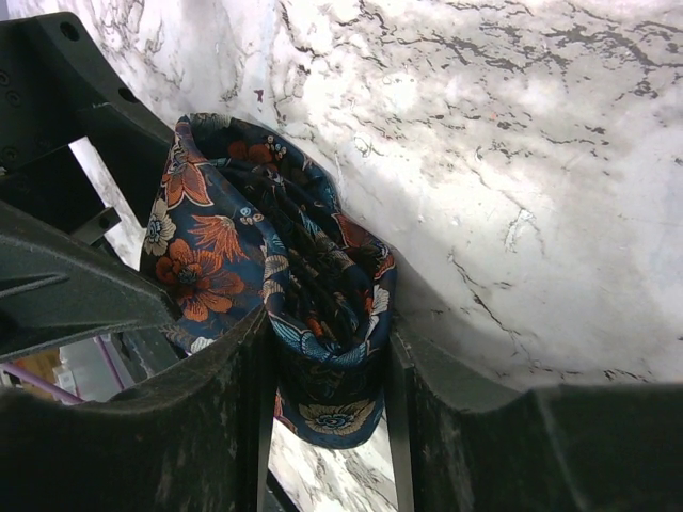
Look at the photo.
- Find the distance between the surface at <299, 411> and the surface at <485, 368>.
- 2.3 inches
- What's the spatial distance between the surface at <514, 107> and the surface at <370, 299>?
- 2.6 inches
- Guess how far the surface at <370, 299> is from the lens.
- 5.1 inches
- Camera distance of the surface at <568, 69>?
- 3.6 inches
